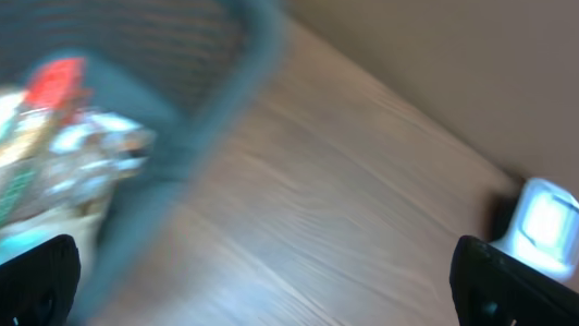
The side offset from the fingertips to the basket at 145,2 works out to 4.5 inches to the left.
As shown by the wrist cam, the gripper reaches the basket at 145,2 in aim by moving up.
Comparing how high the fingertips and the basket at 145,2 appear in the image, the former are lower.
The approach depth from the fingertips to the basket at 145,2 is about 11.9 inches.
